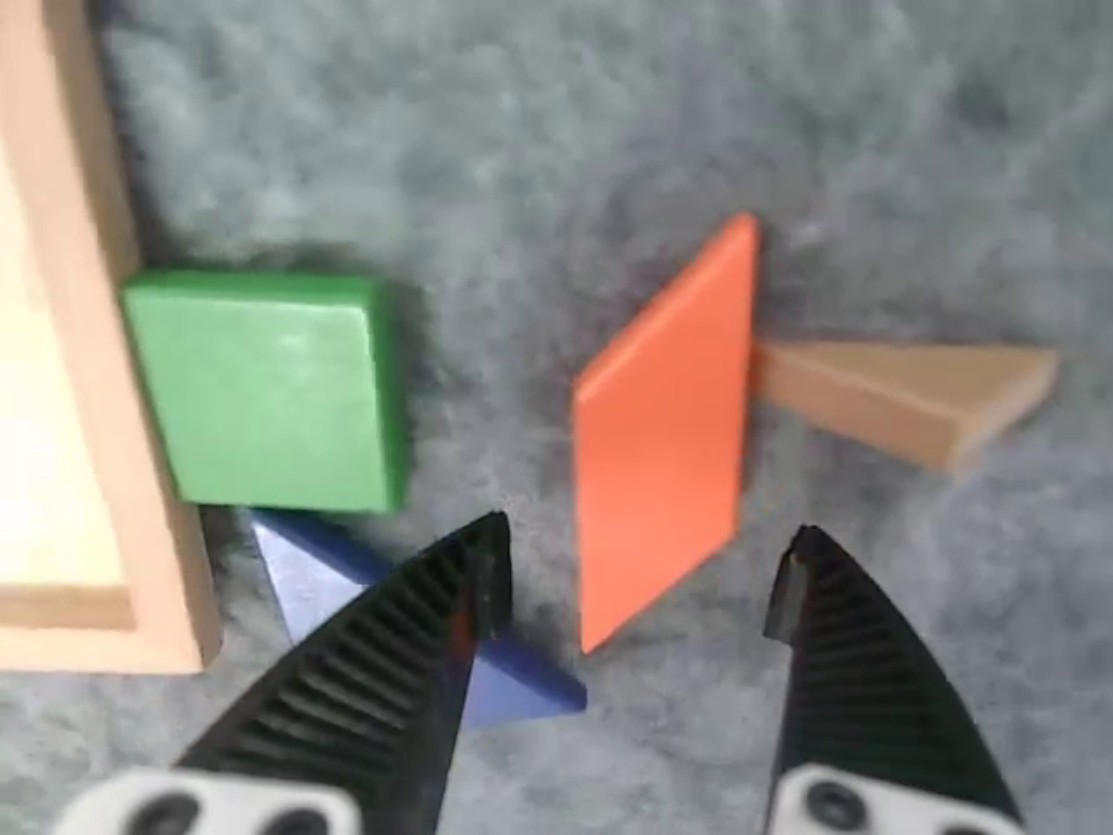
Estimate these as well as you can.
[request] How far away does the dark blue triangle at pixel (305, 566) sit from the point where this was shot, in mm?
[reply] About 127 millimetres.
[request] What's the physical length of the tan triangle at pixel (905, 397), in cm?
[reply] About 3.5 centimetres.
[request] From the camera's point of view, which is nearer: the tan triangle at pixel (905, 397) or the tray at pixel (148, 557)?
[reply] The tan triangle.
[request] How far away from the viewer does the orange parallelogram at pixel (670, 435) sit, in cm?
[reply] About 11.5 centimetres.
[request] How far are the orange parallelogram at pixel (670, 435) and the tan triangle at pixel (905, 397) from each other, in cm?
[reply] About 3.1 centimetres.
